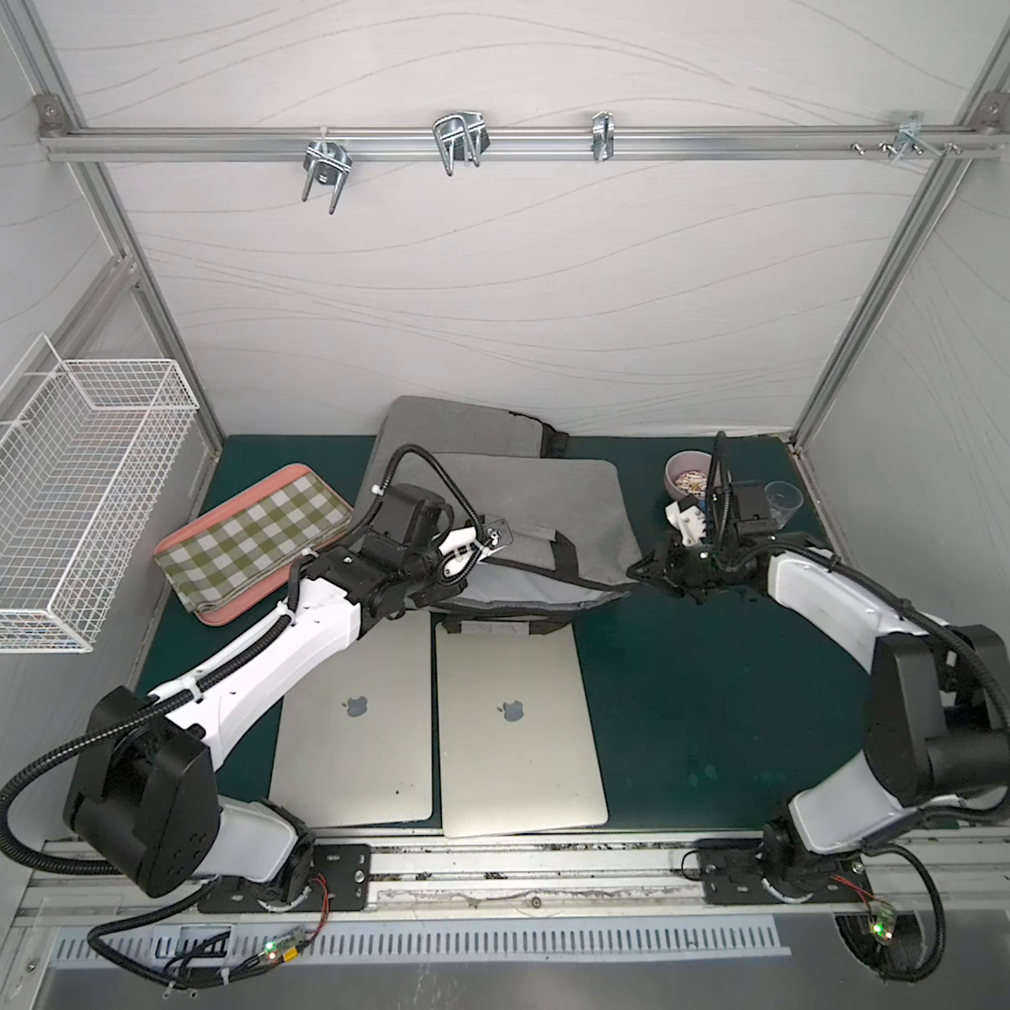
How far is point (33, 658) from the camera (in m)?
0.76
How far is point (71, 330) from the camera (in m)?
0.81
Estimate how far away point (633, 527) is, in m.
0.98
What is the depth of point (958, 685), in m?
0.51
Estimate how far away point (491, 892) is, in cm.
74.6
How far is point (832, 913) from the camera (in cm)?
73.3
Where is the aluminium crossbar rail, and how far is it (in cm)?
(51, 145), 78.3 cm
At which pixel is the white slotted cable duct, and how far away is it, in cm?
(415, 944), 71.8 cm
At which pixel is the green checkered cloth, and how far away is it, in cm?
(213, 565), 104.1 cm
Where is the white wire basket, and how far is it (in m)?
(23, 537), 0.697 m
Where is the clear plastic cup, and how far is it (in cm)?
(780, 497), 109.7 cm
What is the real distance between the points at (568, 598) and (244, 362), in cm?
72.0
